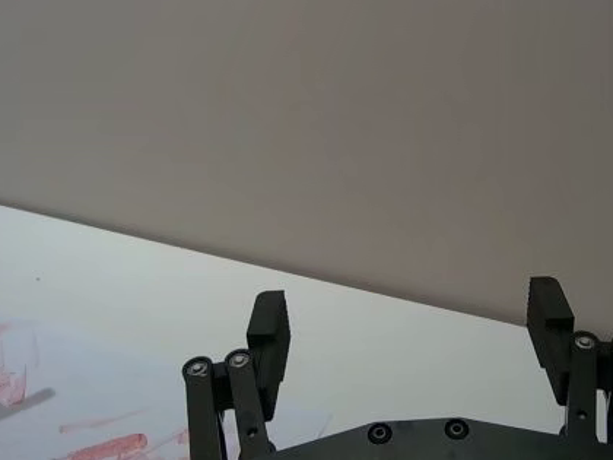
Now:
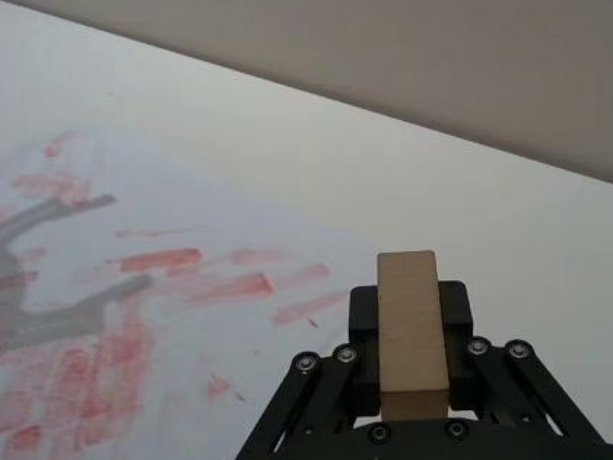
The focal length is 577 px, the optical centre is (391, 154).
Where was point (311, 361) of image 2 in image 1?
on the gripper
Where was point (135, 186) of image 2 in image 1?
[73, 375]
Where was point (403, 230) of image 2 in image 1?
[329, 388]
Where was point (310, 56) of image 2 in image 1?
[231, 228]
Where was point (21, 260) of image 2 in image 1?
out of view
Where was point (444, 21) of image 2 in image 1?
[348, 196]
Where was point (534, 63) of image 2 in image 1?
[426, 227]
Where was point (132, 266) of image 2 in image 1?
out of view
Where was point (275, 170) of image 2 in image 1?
[207, 343]
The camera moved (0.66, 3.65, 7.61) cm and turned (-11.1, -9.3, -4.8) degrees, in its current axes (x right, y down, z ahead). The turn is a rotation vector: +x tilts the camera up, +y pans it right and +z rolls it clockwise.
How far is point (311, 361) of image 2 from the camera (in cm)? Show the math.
Same point in image 1: it moves with the camera, so can't triangulate
Estimated depth ≈ 14.3 cm
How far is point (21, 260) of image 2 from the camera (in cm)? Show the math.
Same point in image 1: out of view, so can't triangulate
Estimated depth ≈ 32.4 cm
